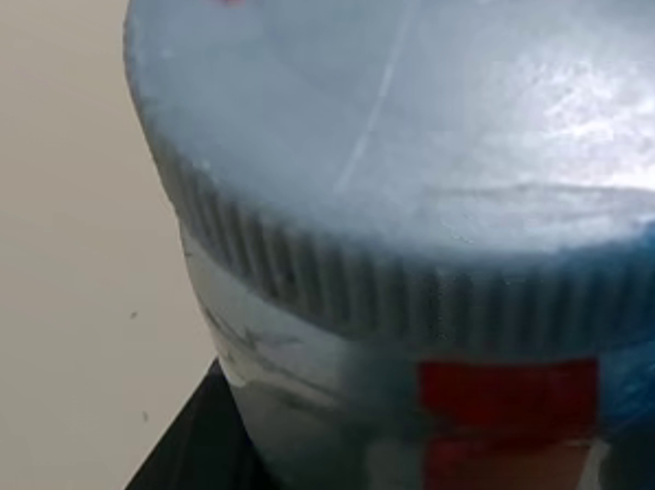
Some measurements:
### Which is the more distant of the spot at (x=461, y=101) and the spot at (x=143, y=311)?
Looks like the spot at (x=143, y=311).

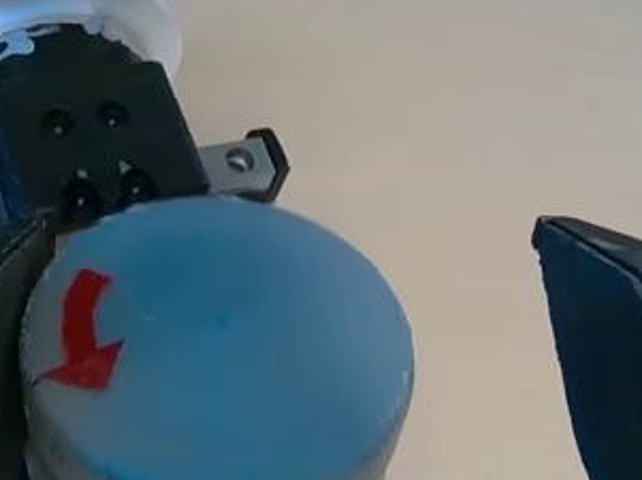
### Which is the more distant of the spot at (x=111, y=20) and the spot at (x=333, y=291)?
Looks like the spot at (x=111, y=20).

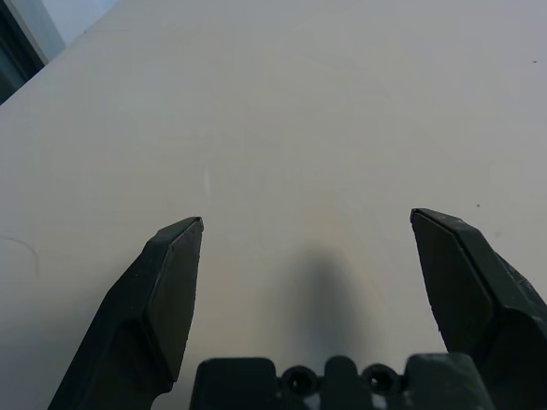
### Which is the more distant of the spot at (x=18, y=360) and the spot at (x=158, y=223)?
Looks like the spot at (x=158, y=223).

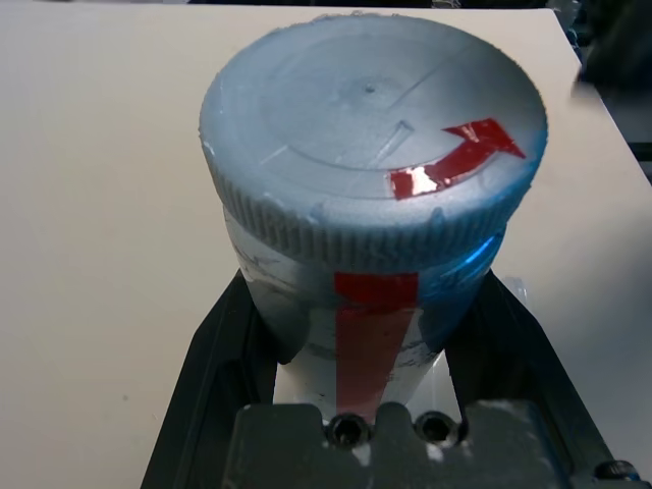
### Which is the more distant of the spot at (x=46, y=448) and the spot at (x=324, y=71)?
Looks like the spot at (x=46, y=448).

